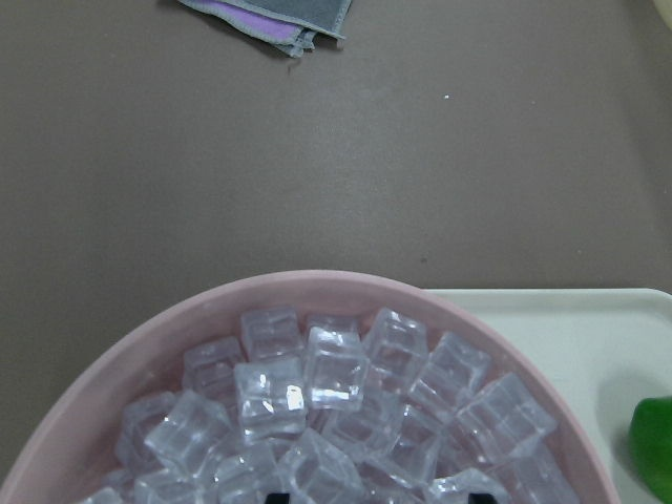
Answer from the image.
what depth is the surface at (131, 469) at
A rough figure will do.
18 centimetres
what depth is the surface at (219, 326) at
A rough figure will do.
19 centimetres
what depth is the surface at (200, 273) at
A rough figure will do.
28 centimetres
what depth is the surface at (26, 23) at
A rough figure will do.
32 centimetres
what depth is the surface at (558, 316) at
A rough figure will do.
28 centimetres
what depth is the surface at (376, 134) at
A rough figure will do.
32 centimetres
